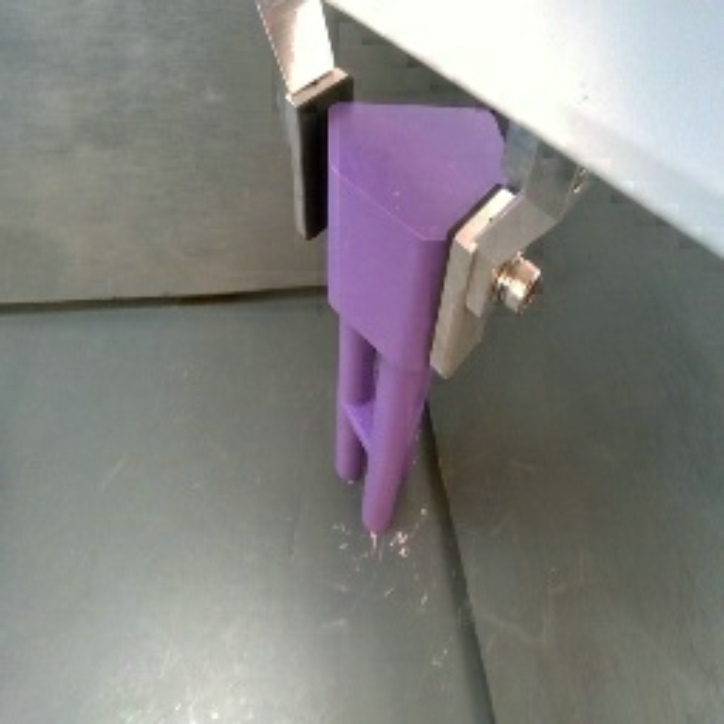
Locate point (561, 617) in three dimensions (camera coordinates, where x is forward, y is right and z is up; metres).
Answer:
(0.177, 0.084, -0.076)

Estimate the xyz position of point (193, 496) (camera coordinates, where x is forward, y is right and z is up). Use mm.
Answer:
(233, -84, -52)

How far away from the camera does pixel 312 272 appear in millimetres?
300

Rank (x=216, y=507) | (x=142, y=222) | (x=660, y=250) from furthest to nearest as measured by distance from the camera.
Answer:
1. (x=142, y=222)
2. (x=216, y=507)
3. (x=660, y=250)

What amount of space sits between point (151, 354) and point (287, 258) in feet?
0.320

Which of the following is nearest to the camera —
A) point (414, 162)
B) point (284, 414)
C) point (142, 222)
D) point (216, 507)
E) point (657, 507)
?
point (414, 162)

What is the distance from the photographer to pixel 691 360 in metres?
0.173

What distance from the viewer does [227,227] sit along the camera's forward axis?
288mm

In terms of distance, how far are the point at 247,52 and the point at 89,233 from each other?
13.2 centimetres

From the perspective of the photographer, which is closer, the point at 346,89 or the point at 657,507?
the point at 346,89

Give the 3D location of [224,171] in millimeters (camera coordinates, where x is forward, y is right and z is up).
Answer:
(282, -82, 93)

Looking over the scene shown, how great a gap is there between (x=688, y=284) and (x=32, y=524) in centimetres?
31.7

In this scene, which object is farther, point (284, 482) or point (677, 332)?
point (284, 482)

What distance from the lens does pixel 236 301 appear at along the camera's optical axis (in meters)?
0.301

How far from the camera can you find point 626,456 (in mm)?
178

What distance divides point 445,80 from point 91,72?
0.723ft

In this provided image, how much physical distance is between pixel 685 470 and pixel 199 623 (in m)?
0.209

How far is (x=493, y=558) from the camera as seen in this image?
7.97 inches

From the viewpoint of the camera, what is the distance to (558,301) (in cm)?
22.0

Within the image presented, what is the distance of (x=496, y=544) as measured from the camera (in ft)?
0.668

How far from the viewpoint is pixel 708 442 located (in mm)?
162

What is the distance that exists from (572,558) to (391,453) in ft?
0.265

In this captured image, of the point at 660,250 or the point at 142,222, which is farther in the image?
the point at 142,222
